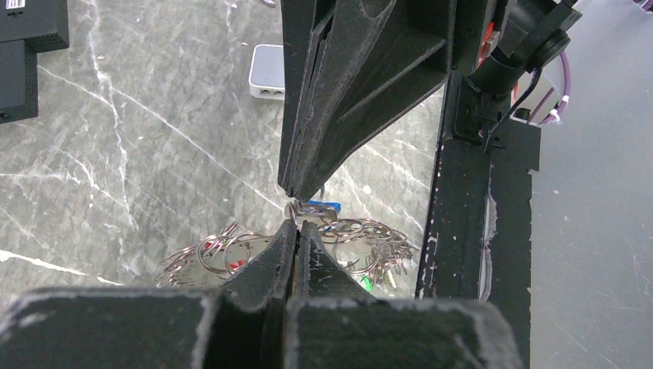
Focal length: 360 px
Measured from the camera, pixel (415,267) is 15.2 inches away.
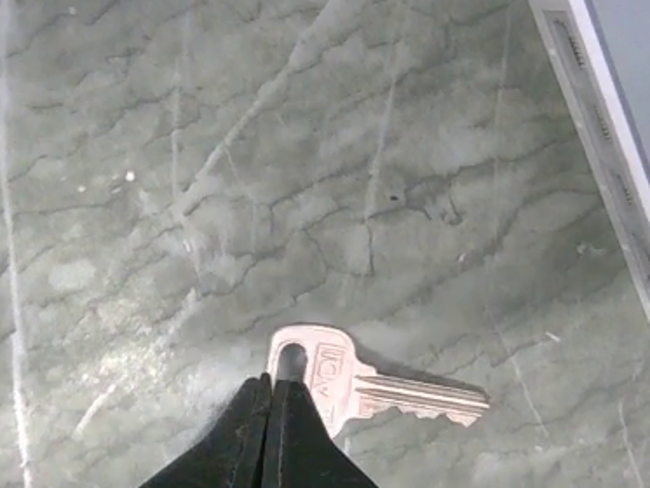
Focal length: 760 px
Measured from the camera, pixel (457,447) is 7.0 inches away.
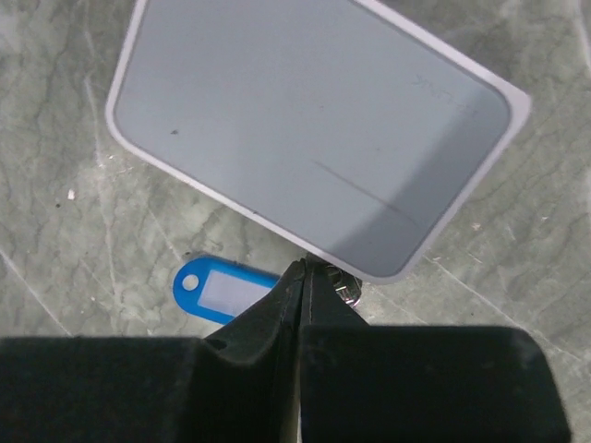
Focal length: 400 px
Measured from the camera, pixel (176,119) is 4.6 inches away.
